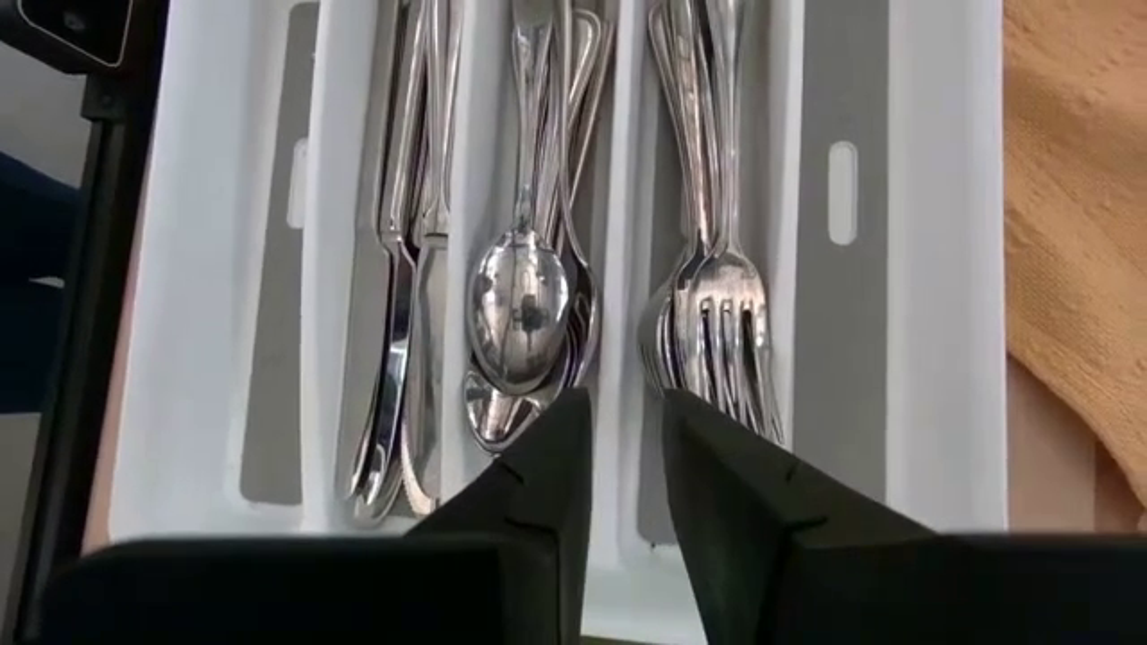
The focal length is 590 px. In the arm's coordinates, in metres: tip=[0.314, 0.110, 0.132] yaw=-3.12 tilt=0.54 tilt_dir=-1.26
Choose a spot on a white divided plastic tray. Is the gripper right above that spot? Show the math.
White divided plastic tray: at (932, 269)
Where the gripper would land: (650, 416)
Gap right in the image ≈ 0.103 m
Gap up in the image ≈ 0.053 m
Image right, in the arm's axes = (cos(yaw), sin(yaw)) = (cos(-3.12), sin(-3.12)) = (-1.000, -0.022)
Image up, in the arm's axes = (-sin(yaw), cos(yaw)) = (0.022, -1.000)
Move = gap right * image right + gap up * image up = 0.103 * (-1.000, -0.022) + 0.053 * (0.022, -1.000) = (-0.102, -0.055) m
Goal = tip + move = (0.314, 0.110) + (-0.102, -0.055) = (0.212, 0.055) m
Length of the move = sqrt((-0.102)^2 + (-0.055)^2) = 0.116 m
Lined up (within 0.02 m)? 0.116 >= 0.02, so no
